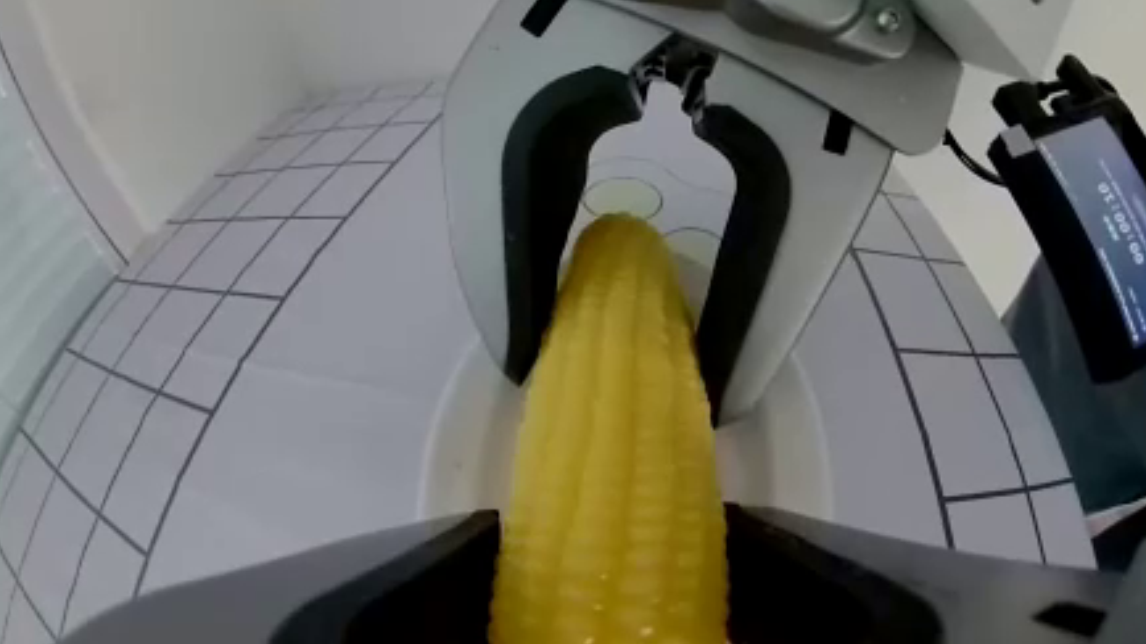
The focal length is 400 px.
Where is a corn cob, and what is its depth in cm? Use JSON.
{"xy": [608, 611], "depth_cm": 6.0}
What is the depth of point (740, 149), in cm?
9.2
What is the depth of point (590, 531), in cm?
7.1
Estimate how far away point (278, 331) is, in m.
0.164
